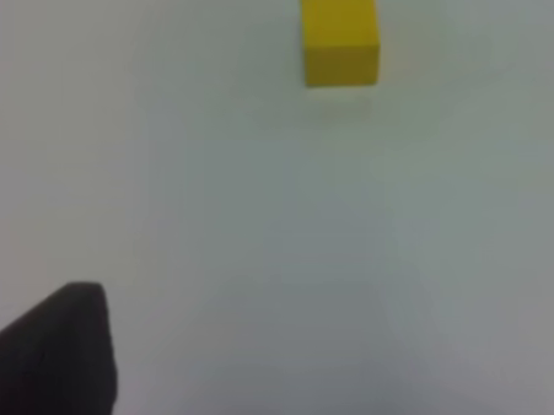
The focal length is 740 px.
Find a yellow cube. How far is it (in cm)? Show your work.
Position in the image: (338, 15)
Edges: (302, 37), (378, 35)
Size in the image = √((378 − 302)² + (37 − 35)²) = 76 px
Physical size ≈ 3.8 cm
Distance = focal length × physical size / size in the image = 740 × 3.8 / 76 = 37.0 cm
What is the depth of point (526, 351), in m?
0.33
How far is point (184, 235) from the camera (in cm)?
34.9
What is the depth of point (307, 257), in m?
0.35
